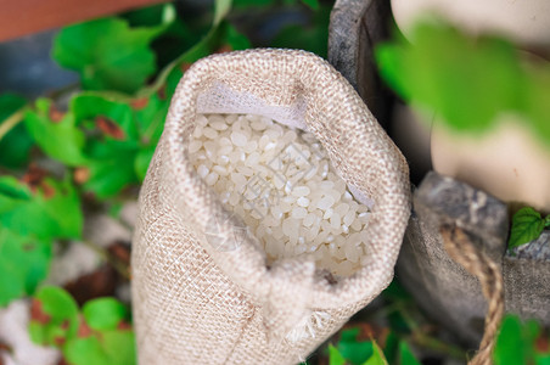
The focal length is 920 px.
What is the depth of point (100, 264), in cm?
51.3
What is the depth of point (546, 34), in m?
0.326
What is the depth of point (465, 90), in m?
0.253
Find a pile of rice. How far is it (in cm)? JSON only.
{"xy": [281, 189], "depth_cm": 36.9}
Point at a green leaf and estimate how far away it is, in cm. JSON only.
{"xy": [454, 74], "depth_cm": 25.3}
